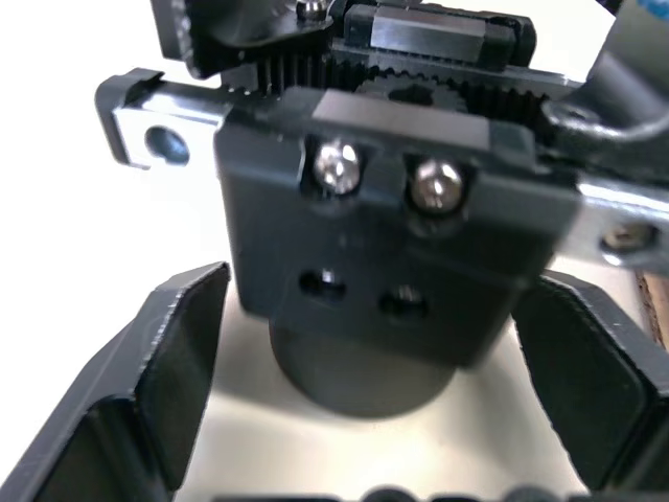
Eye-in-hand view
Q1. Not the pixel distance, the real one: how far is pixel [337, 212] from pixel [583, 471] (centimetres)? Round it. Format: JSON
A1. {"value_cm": 6}

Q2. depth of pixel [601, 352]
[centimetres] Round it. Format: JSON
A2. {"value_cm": 6}

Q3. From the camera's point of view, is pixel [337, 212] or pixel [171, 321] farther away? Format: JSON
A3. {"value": "pixel [171, 321]"}

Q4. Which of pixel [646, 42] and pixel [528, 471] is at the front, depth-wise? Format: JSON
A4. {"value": "pixel [646, 42]"}

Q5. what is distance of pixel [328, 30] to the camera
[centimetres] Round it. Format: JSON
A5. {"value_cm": 7}

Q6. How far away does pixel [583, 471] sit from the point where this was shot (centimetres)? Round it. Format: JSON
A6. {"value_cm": 7}

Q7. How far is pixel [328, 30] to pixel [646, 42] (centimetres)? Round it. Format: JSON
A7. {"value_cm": 5}

